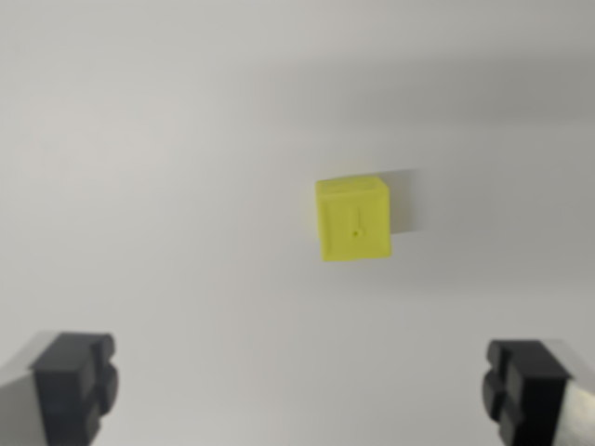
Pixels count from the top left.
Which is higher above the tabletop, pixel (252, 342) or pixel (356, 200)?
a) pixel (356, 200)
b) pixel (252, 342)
a) pixel (356, 200)
